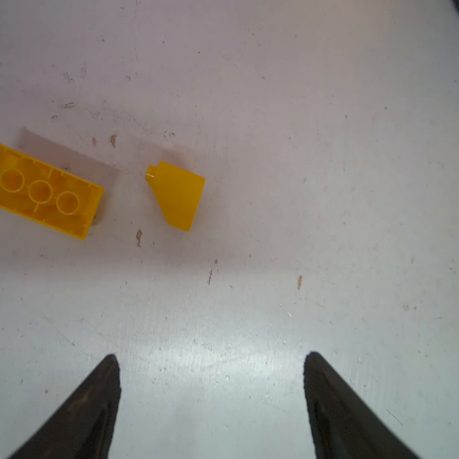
Input: Right or left: which way to slide the gripper toward the long yellow brick @ [36, 189]?
Output: Left
Input: Report the horizontal and vertical correction that brings the gripper in line with the sloped yellow brick @ [176, 194]. Measure in mm.
Output: Left: 17mm, up: 36mm
Input: How far forward is the long yellow brick @ [36, 189], measured from the fingertips along where the gripper points in mm?
Output: About 81mm
